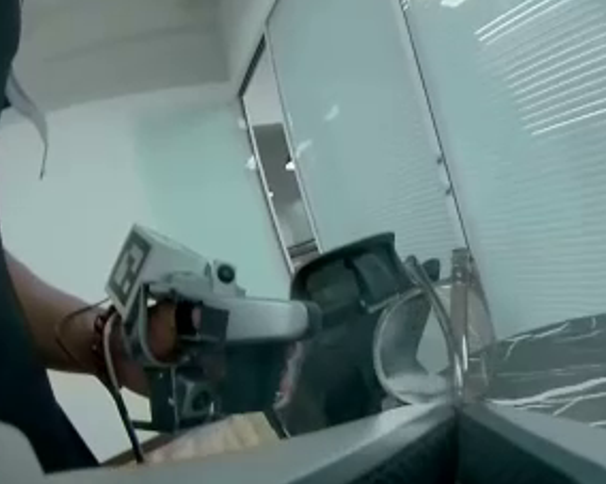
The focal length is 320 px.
the point at column 227, row 116 depth value (cm)	284
lens-to-point at column 190, row 60 distance (cm)	283
the point at column 327, row 171 distance to camera (cm)	159
the point at column 284, row 50 distance from lens (cm)	174
distance camera to the point at column 227, row 143 (cm)	282
true distance the point at column 327, row 171 to the point at column 289, row 139 (cm)	49
